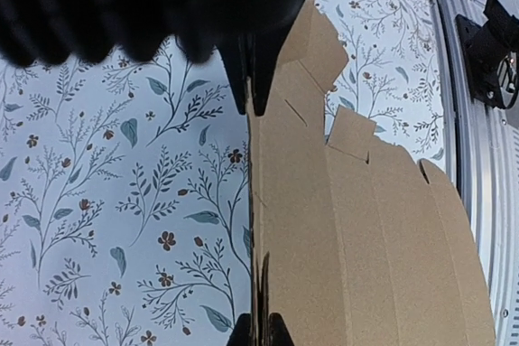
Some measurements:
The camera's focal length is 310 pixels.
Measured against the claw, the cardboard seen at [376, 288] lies right.
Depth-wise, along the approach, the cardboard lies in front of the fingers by 4.7 inches.
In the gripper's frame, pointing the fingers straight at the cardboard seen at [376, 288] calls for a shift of 4.1 inches to the right and 4.6 inches down.
